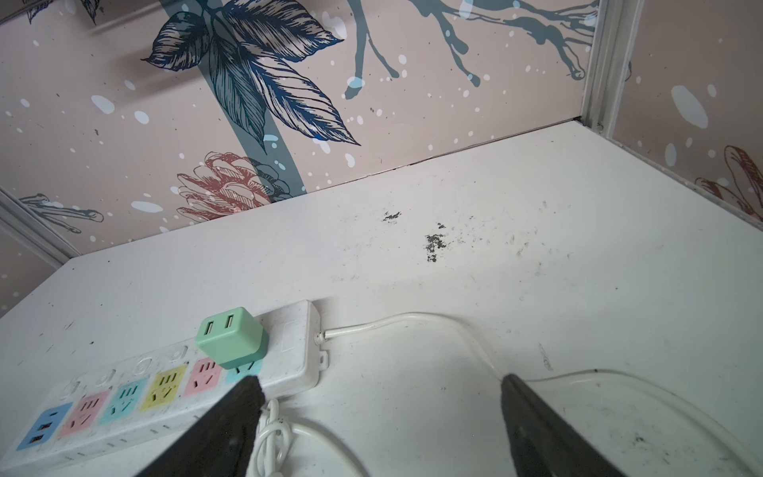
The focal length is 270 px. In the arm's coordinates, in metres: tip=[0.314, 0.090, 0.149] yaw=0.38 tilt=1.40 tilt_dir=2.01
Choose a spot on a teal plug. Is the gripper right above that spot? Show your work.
Teal plug: pixel (231, 338)
Spot straight below the gripper: below the picture
Error right in the picture ≈ -0.142 m
Error up in the picture ≈ 0.083 m
Picture right, in the arm's axes = (cos(yaw), sin(yaw)) = (cos(0.38), sin(0.38)) = (0.929, 0.371)
Picture up, in the arm's axes = (-sin(yaw), cos(yaw)) = (-0.371, 0.929)
Move = error right × picture right + error up × picture up = -0.142 × (0.929, 0.371) + 0.083 × (-0.371, 0.929) = (-0.163, 0.024) m
New position = tip + move = (0.314, 0.090) + (-0.163, 0.024) = (0.151, 0.114) m
Distance to move = √((-0.163)² + 0.024²) = 0.165 m
Lined up (within 0.02 m)? 0.165 ≥ 0.02, so no
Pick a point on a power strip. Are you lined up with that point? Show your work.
Power strip: pixel (144, 398)
Spot straight below the gripper: below the picture
Error right in the picture ≈ -0.257 m
Error up in the picture ≈ 0.069 m
Picture right, in the arm's axes = (cos(yaw), sin(yaw)) = (cos(0.38), sin(0.38)) = (0.929, 0.371)
Picture up, in the arm's axes = (-sin(yaw), cos(yaw)) = (-0.371, 0.929)
Move = error right × picture right + error up × picture up = -0.257 × (0.929, 0.371) + 0.069 × (-0.371, 0.929) = (-0.264, -0.031) m
New position = tip + move = (0.314, 0.090) + (-0.264, -0.031) = (0.050, 0.059) m
Distance to move = √((-0.264)² + (-0.031)²) = 0.266 m
Lined up (within 0.02 m)? 0.266 ≥ 0.02, so no
